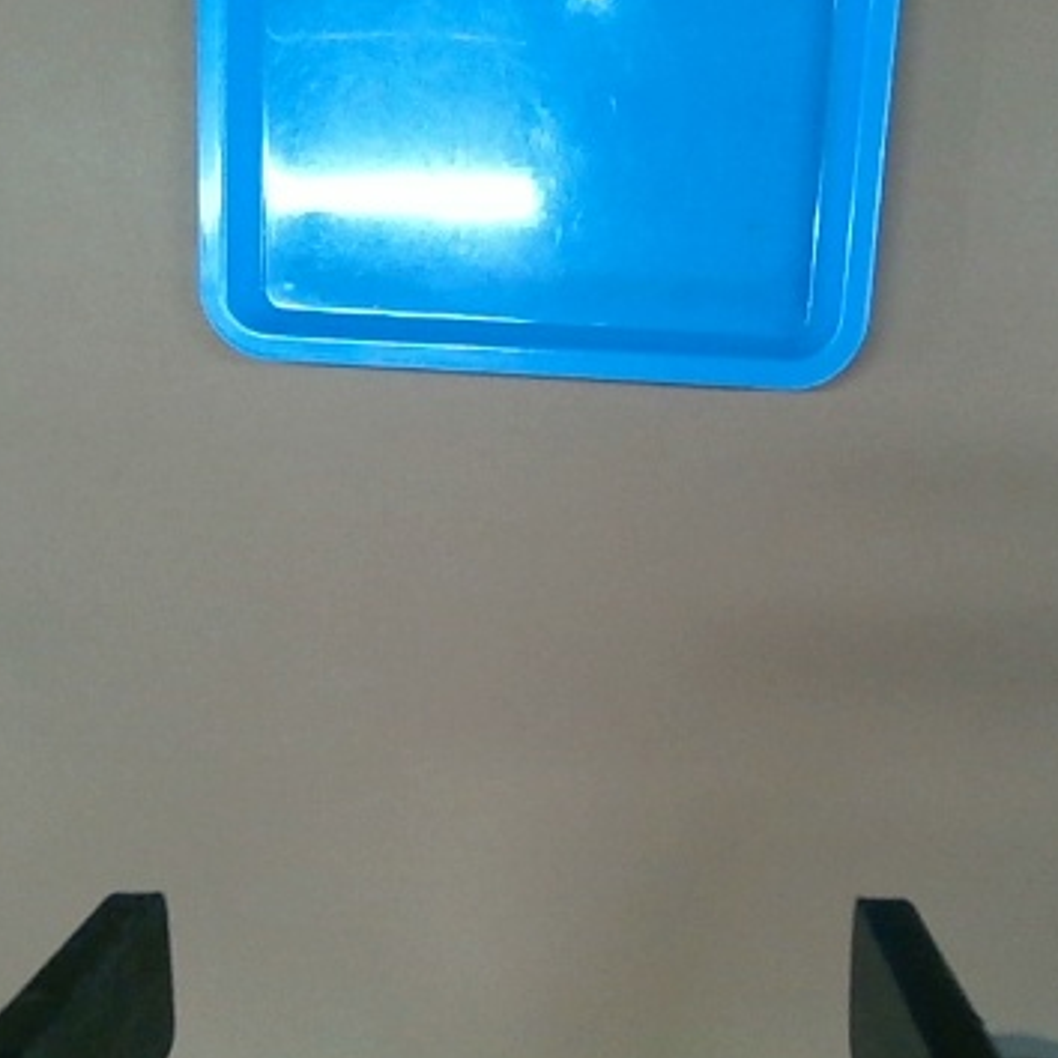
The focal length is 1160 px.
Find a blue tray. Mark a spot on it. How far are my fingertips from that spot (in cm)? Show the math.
Where the fingertips would meet: at (510, 961), depth ≈ 16.4 cm
Blue tray: at (551, 61), depth ≈ 57.7 cm
Forward = object depth − fingertip depth = 57.7 − 16.4 = 41.3 cm
Right of the fingertips ≈ -0.6 cm
Down from the fingertips ≈ -29.3 cm
Straight-line distance = √(forward² + right² + down²) = √(41.3² + (-0.6)² + (-29.3)²) = 50.6 cm
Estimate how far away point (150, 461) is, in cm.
62.7
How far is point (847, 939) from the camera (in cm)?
66.0
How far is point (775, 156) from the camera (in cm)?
58.0
